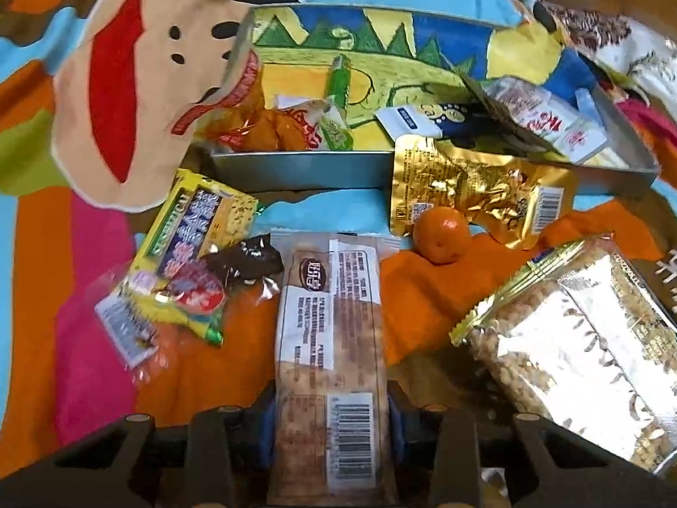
> Where in the image can you see a dark wrapped sweet?
(245, 262)
> Find the tangerine. Give the pixel, then the depth in inches.
(441, 235), 9.1 inches
> Where in the image do you see the green stick, and how far from the camera (in inches)?
(339, 83), 12.5 inches
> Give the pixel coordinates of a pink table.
Not found.
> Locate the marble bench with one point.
Not found.
